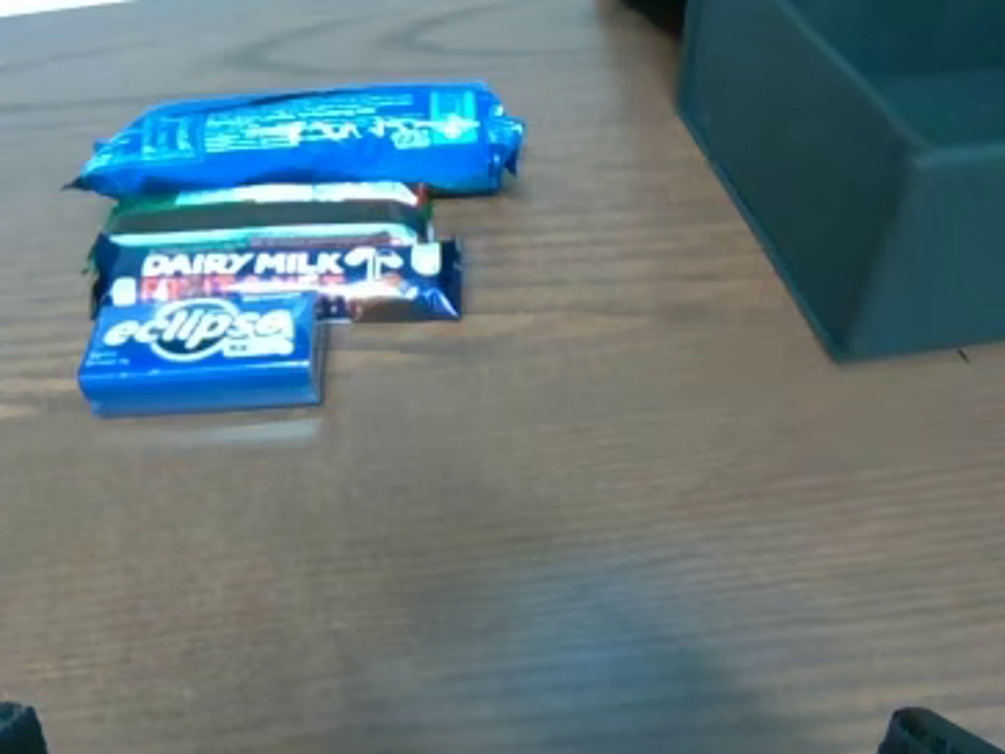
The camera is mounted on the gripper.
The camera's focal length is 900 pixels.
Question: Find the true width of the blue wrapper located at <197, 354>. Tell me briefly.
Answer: I'd say 40mm.

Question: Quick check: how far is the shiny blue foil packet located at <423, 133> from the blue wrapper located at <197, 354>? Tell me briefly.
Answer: The distance is about 130mm.

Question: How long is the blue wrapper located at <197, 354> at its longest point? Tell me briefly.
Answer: 80mm end to end.

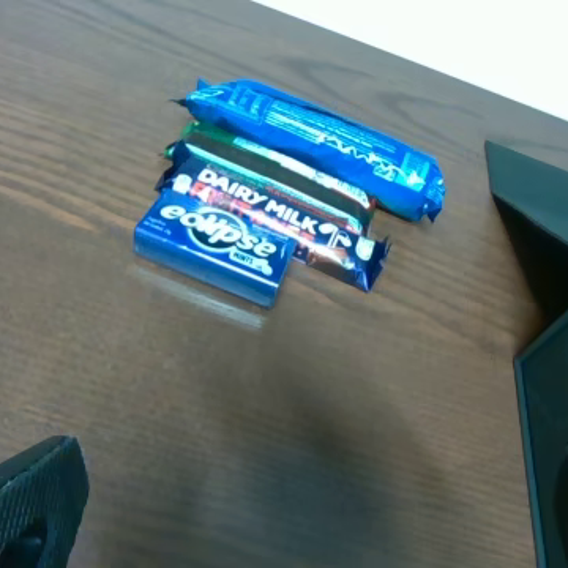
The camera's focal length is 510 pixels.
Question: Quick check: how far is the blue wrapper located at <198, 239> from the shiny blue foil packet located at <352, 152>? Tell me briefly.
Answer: The distance is about 121mm.

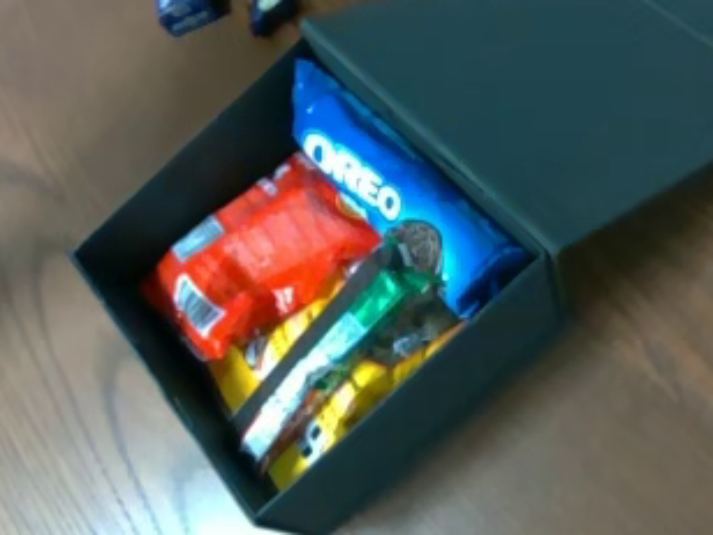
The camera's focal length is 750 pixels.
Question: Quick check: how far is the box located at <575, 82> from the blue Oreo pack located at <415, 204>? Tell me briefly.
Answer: The distance is about 114mm.

